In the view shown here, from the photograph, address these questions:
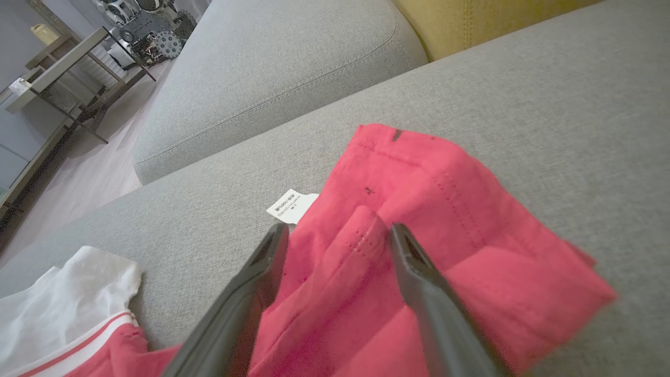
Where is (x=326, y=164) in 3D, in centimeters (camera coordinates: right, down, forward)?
(-0.7, -3.6, 20.1)

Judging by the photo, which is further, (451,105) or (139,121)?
(139,121)

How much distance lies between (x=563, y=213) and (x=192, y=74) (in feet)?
2.06

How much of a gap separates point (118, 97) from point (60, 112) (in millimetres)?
408

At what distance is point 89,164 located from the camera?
160.9 centimetres

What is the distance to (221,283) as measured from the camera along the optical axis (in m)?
0.17

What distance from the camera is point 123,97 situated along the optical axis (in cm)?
217.2

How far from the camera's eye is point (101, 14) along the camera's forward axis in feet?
8.76

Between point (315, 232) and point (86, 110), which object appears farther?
point (86, 110)

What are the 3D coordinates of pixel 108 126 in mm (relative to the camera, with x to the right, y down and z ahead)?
(-1726, -634, 1894)

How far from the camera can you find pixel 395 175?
0.15m

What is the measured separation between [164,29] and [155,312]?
9.669 ft

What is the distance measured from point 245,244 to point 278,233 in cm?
9.1

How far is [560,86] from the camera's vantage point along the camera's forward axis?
0.17m

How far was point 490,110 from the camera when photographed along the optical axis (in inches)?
6.82

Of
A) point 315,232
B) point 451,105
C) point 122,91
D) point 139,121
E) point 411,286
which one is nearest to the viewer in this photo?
point 411,286

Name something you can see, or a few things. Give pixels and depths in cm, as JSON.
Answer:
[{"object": "dark-framed table", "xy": [67, 63], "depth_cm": 145.3}]

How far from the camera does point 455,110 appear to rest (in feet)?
0.61
